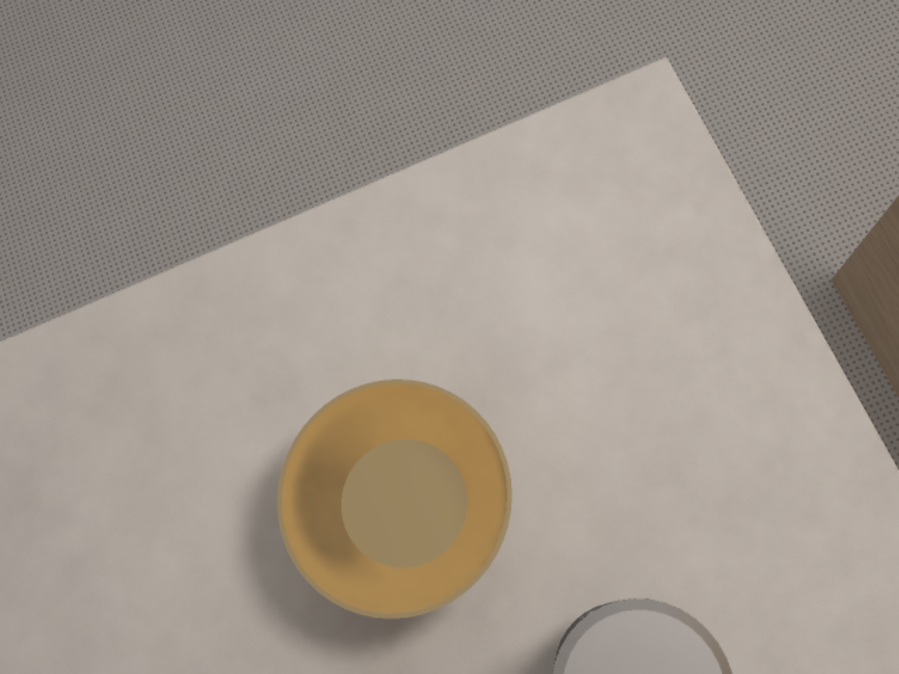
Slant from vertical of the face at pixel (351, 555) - 42°
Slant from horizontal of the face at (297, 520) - 61°
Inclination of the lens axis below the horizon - 73°
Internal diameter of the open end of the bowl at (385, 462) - 10.9 cm
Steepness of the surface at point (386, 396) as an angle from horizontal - 61°
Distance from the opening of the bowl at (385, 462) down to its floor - 3.3 cm
